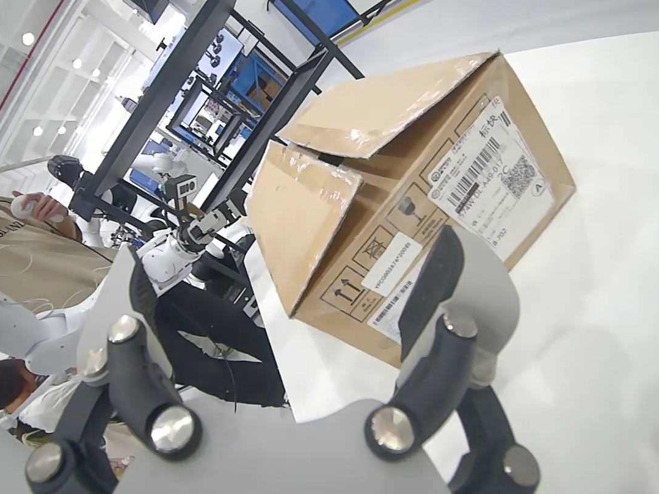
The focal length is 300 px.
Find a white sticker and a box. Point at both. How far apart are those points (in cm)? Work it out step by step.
White sticker: pixel (388, 270), depth: about 24.0 cm
Box: pixel (391, 158), depth: about 23.6 cm
Offset across the image: about 9.1 cm
Depth offset = 24.0 - 23.6 = 0.4 cm
Total distance = sqrt(offset across the image^2 + depth offset^2) = sqrt(9.1^2 + 0.4^2) = 9.1 cm
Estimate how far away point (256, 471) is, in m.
0.06
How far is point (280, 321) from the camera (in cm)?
51.3
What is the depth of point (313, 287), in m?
0.23
